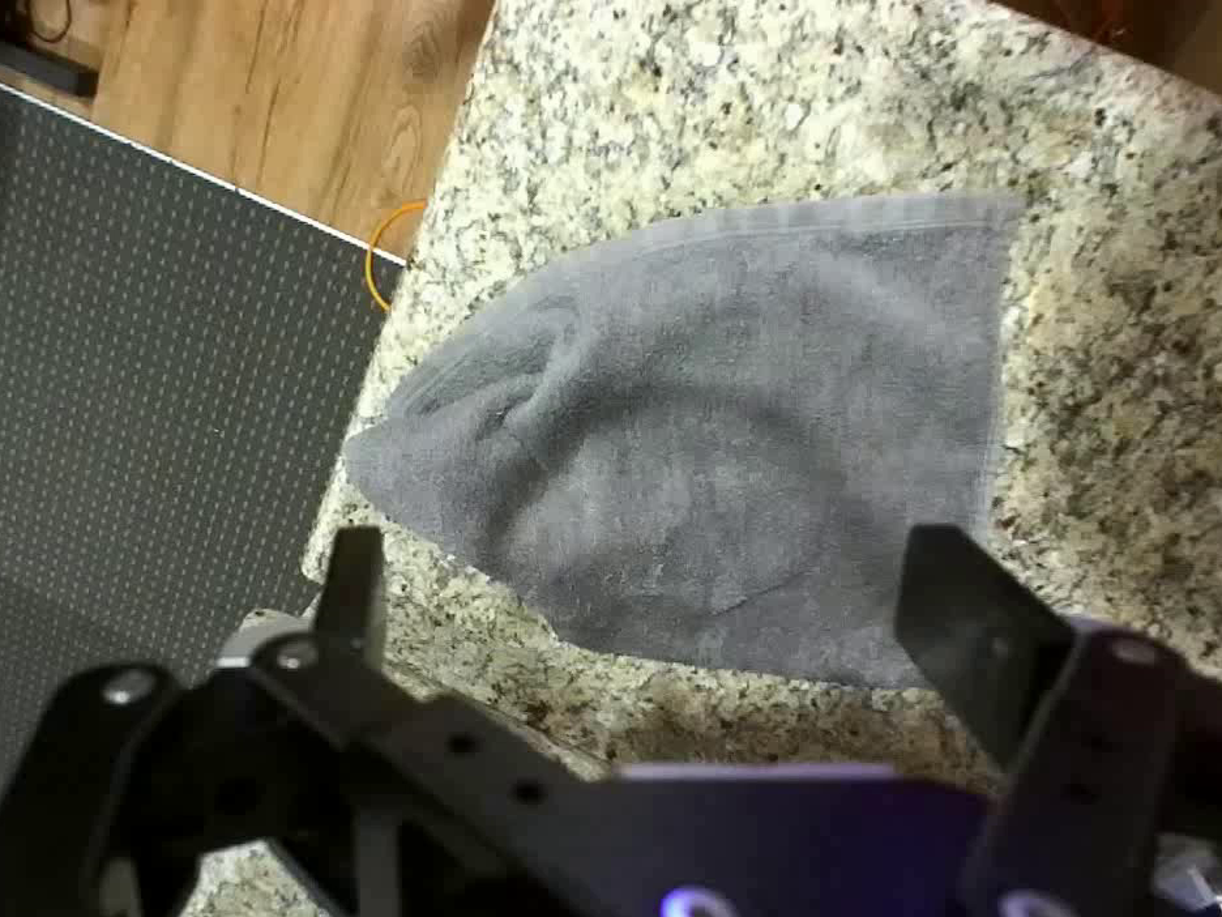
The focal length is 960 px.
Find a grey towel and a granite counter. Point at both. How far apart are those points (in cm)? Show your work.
Grey towel: pixel (751, 417), depth: about 56.7 cm
Granite counter: pixel (1129, 392), depth: about 53.9 cm
Gap in the image plane: about 20.5 cm
Depth gap = 56.7 - 53.9 = 2.8 cm
Straight-line distance = sqrt(gap in the image plane^2 + depth gap^2) = sqrt(20.5^2 + 2.8^2) = 20.7 cm
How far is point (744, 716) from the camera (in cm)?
67.4
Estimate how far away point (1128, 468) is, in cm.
55.4
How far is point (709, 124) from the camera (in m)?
0.537
